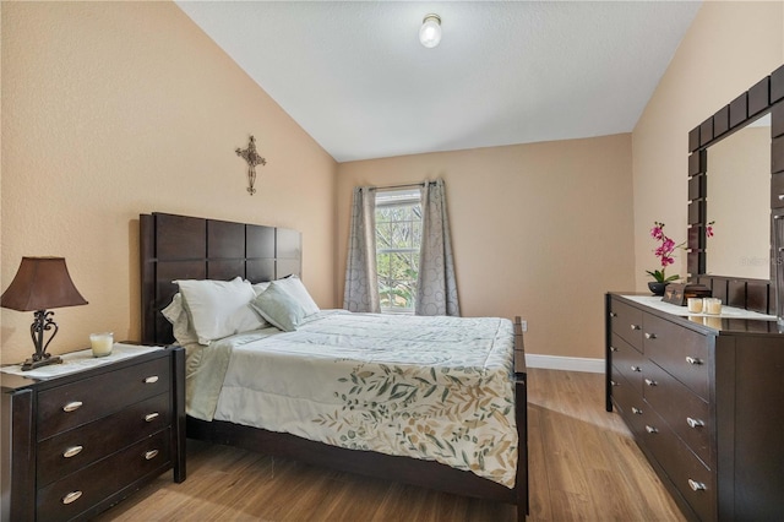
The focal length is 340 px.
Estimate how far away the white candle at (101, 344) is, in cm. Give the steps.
Opposite edges: (102, 333), (101, 357)
Real span ≈ 11.6 cm
Span in the image = √((102 − 101)² + (357 − 333)²) = 24 px
Distance = focal length × real span ÷ span in the image = 340 × 11.6 ÷ 24 = 164.3 cm
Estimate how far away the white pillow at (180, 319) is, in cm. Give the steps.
Opposite edges: (174, 294), (197, 343)
Real span ≈ 33.6 cm
Span in the image = √((197 − 174)² + (343 − 294)²) = 54 px
Distance = focal length × real span ÷ span in the image = 340 × 33.6 ÷ 54 = 211.6 cm
